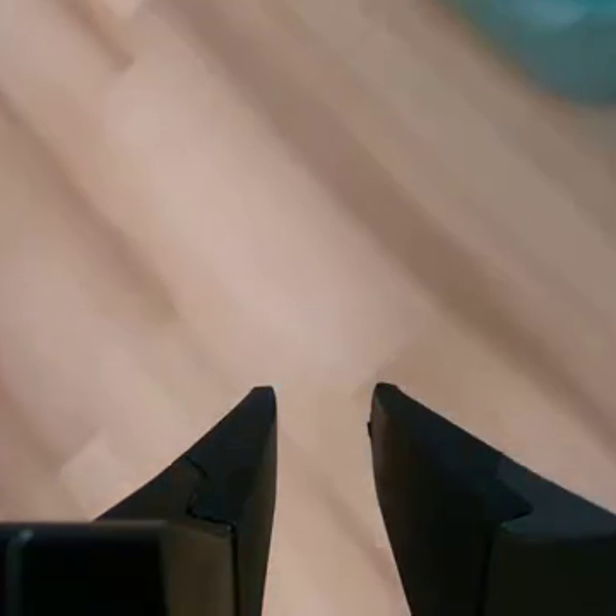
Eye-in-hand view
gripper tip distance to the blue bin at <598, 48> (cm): 20
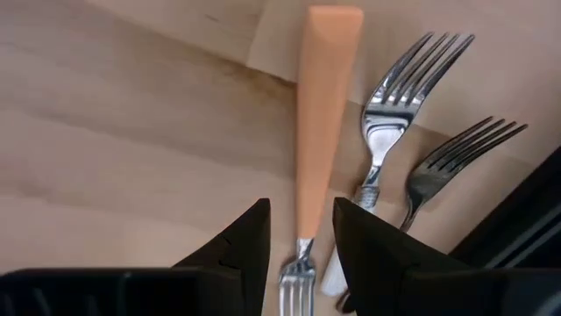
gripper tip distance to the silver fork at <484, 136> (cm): 9
